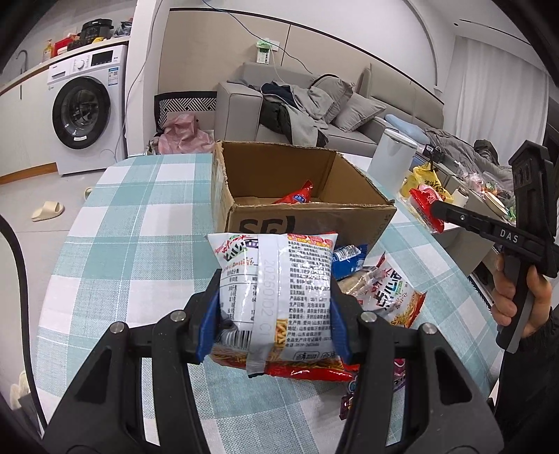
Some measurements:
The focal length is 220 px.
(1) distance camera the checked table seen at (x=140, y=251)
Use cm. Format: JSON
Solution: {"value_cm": 29}
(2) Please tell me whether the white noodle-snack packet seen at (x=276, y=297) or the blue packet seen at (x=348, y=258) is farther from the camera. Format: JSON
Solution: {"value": "blue packet"}
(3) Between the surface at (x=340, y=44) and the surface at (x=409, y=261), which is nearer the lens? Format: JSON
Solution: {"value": "surface at (x=409, y=261)"}
